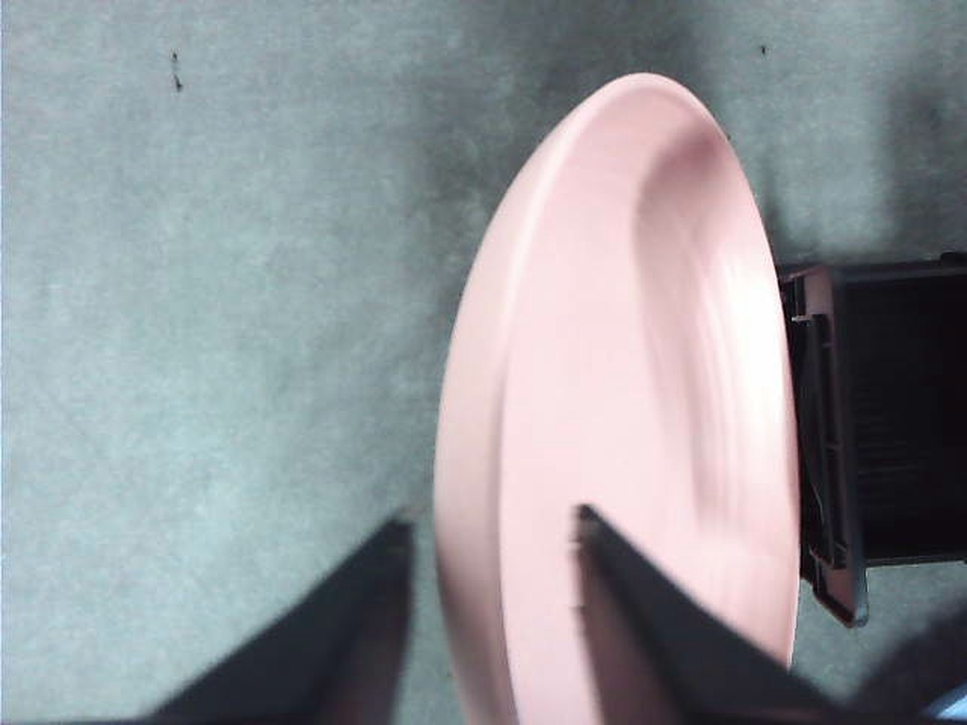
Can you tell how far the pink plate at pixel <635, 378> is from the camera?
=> about 215 mm
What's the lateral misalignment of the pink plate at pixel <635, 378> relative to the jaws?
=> 43 mm to the right
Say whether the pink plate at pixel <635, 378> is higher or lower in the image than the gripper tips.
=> higher
